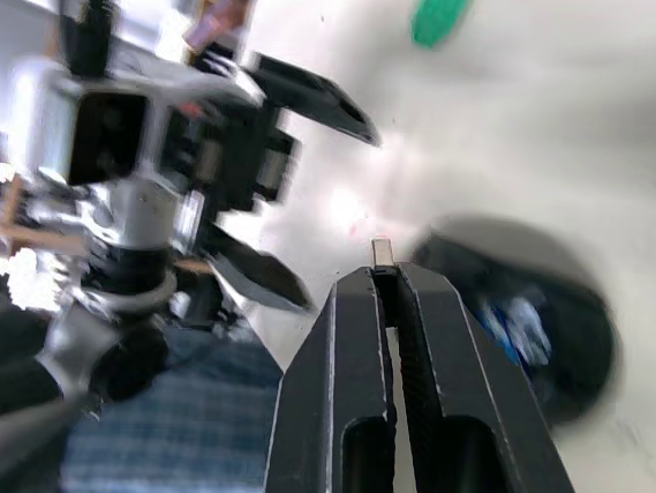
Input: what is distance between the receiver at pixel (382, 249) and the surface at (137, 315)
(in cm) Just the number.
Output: 28.0
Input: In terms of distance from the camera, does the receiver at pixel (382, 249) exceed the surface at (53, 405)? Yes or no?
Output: No
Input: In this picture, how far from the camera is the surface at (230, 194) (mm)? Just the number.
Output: 217
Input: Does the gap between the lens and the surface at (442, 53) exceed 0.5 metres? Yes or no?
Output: No
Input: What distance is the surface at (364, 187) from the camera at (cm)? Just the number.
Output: 31.1
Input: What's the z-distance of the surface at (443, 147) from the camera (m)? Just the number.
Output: 0.252
